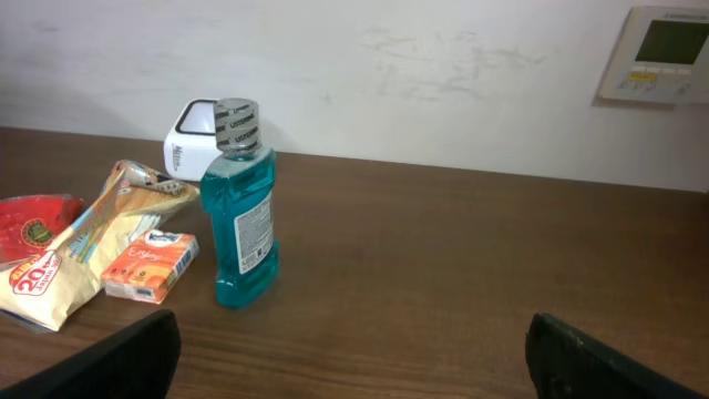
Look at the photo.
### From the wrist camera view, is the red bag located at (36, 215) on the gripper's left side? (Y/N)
Y

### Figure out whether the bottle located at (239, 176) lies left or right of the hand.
left

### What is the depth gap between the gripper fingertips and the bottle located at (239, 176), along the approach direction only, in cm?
17.3

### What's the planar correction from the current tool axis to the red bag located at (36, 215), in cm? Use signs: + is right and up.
(-29.2, -8.0)

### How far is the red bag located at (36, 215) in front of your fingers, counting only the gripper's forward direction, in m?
0.218

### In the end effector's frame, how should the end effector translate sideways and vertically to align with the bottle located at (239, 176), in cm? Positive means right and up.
(-8.3, -2.4)

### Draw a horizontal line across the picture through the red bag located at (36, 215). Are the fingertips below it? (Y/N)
Y

